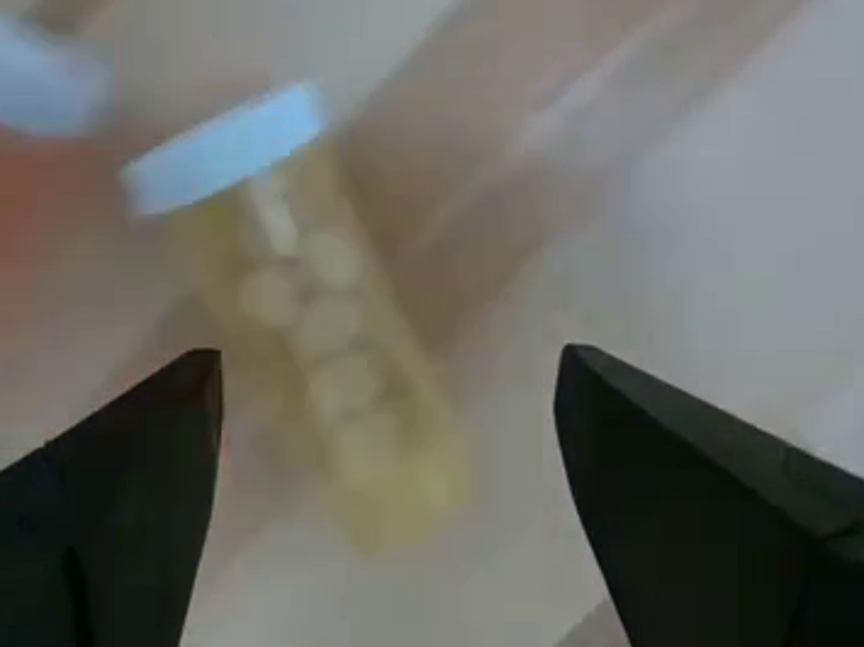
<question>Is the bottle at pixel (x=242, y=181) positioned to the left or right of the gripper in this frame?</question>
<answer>left</answer>
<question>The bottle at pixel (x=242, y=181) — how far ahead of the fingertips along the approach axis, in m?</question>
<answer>0.011 m</answer>
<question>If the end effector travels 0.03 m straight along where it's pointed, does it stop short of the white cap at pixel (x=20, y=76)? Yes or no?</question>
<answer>no</answer>
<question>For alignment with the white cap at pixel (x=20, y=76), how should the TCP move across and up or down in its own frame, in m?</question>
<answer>0.053 m to the left and 0.039 m up</answer>
